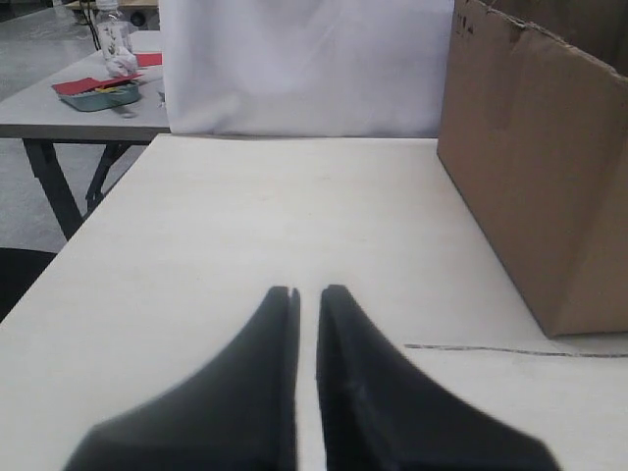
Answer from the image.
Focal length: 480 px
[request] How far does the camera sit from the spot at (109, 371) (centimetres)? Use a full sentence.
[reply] The spot at (109, 371) sits 34.1 centimetres from the camera.
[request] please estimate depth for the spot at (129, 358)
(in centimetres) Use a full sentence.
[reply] From the lens, the spot at (129, 358) is about 35.1 centimetres away.
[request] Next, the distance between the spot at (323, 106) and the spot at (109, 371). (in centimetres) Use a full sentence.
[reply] As the crow flies, the spot at (323, 106) to the spot at (109, 371) is 43.5 centimetres.
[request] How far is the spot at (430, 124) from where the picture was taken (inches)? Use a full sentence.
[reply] Along the camera's viewing axis, the spot at (430, 124) is 26.4 inches out.
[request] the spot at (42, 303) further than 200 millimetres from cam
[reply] yes
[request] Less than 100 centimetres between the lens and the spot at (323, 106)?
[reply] yes
